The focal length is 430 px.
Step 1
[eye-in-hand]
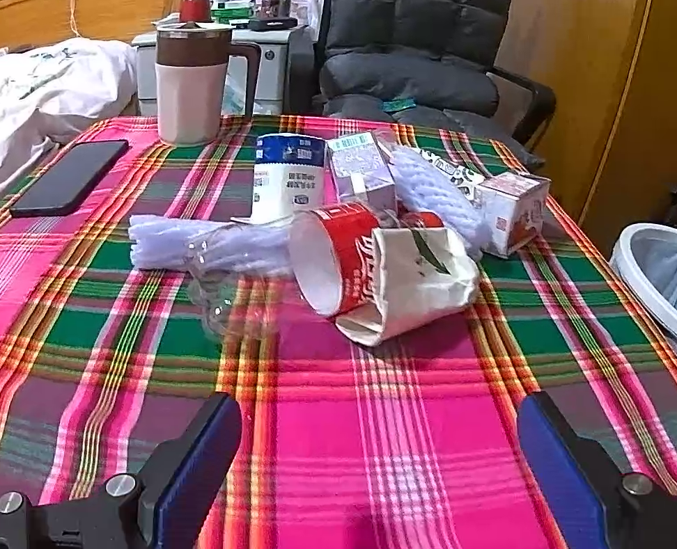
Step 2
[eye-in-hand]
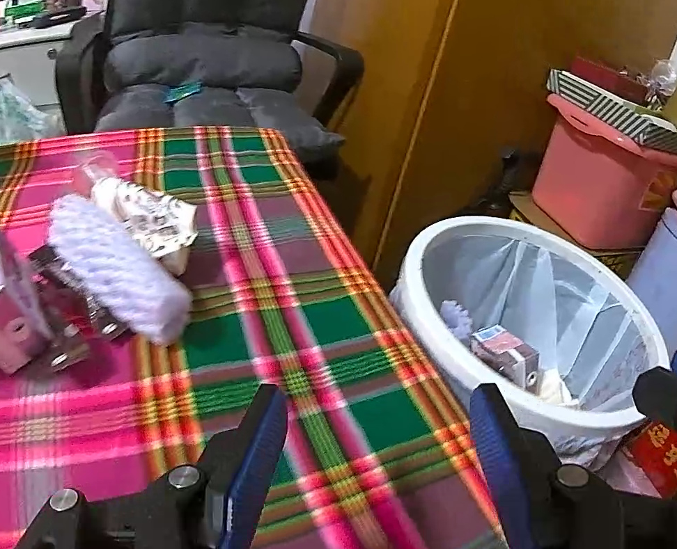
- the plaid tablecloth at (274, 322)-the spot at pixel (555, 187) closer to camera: The plaid tablecloth at (274, 322).
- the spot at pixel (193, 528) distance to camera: 6.7 cm.
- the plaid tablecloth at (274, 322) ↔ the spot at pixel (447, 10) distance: 52.0 cm.
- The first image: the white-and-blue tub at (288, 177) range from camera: 27.3 cm.
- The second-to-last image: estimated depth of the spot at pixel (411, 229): 22.4 cm.
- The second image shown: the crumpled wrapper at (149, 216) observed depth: 26.0 cm.
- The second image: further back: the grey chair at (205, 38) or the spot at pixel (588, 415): The grey chair at (205, 38).
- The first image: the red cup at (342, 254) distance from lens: 21.2 cm.
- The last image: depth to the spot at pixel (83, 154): 37.0 cm.
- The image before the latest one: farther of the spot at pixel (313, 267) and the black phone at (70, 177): The black phone at (70, 177).
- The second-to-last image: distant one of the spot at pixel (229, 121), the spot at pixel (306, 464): The spot at pixel (229, 121).
